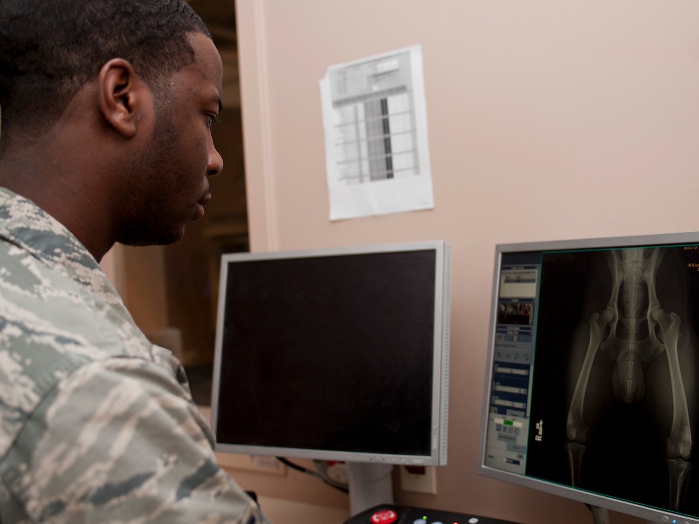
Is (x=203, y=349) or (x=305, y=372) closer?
(x=305, y=372)

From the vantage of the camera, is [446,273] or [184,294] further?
[184,294]

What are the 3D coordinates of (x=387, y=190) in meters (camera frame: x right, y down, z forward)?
(0.08, -0.14, 1.31)

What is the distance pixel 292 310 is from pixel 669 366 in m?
0.61

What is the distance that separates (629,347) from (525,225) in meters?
0.34

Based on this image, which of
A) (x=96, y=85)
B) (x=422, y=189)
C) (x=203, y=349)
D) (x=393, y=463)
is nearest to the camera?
(x=96, y=85)

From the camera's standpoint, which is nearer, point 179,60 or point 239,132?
point 179,60

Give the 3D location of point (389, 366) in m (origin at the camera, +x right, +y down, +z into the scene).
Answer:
(0.07, 0.17, 1.07)

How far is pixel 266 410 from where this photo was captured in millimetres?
1160

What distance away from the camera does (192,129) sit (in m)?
0.74

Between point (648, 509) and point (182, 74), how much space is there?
0.77 meters

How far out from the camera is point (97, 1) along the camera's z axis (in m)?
0.67

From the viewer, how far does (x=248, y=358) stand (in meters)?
1.19

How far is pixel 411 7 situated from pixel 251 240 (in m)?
0.59

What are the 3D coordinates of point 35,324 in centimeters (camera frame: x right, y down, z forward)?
(-24, 5, 49)

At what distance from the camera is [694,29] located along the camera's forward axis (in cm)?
102

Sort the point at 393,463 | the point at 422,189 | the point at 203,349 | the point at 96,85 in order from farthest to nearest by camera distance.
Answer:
the point at 203,349
the point at 422,189
the point at 393,463
the point at 96,85

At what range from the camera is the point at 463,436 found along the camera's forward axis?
121cm

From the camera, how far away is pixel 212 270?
7.55 ft

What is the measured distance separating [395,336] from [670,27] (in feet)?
2.14

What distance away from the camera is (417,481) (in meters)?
1.26

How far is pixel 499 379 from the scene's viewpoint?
1026 millimetres

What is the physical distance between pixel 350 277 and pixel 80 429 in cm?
72
